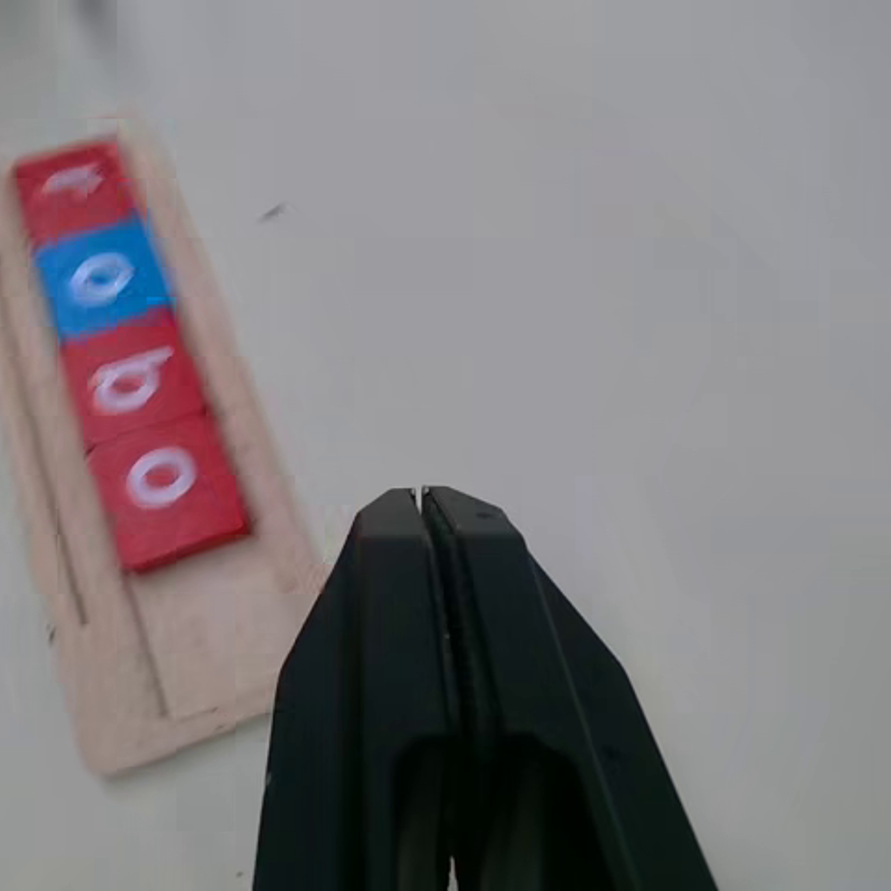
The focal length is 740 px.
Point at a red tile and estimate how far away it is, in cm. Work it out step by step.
Pixel: (171, 496)
Edge pixels: (108, 512), (231, 470)
Size in pixels = sqrt((231 - 108)^2 + (512 - 470)^2) = 130 px
Physical size ≈ 3.2 cm
Distance = focal length * physical size / size in pixels = 740 * 3.2 / 130 = 18.2 cm
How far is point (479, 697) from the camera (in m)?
0.062
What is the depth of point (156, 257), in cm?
21.3
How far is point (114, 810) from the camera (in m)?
0.161
